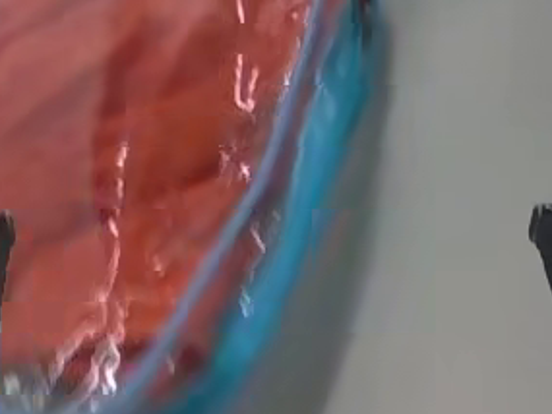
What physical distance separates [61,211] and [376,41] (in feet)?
0.462

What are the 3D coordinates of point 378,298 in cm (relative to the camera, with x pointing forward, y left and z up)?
(22.7, -2.9, -2.7)

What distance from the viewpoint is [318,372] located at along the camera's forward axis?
0.707 feet

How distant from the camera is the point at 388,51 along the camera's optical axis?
11.38 inches

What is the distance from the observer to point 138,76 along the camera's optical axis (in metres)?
0.236

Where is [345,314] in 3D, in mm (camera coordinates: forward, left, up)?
(225, -20, -31)

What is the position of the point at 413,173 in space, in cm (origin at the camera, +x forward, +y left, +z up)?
(25.2, -4.4, 1.1)

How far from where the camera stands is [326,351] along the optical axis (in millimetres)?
219

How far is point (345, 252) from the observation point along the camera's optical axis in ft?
0.774

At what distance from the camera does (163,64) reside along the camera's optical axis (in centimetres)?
23.6

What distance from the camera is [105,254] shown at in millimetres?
212

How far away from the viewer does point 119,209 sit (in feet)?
0.714

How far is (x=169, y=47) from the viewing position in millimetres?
239
